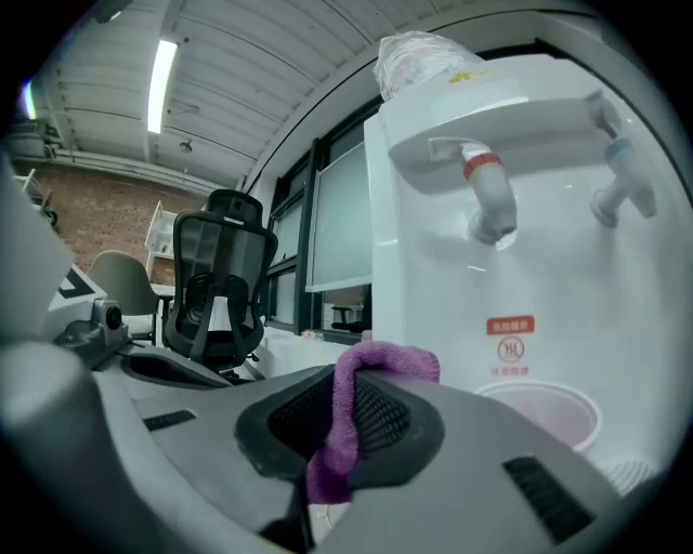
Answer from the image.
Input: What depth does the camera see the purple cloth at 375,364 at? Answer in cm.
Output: 9.5
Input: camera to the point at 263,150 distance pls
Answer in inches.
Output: 74.9
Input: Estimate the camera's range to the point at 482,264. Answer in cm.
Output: 10.0
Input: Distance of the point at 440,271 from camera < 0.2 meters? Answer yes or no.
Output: Yes
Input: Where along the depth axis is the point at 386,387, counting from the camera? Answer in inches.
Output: 2.8
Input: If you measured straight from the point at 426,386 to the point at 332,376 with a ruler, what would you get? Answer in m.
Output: 0.055
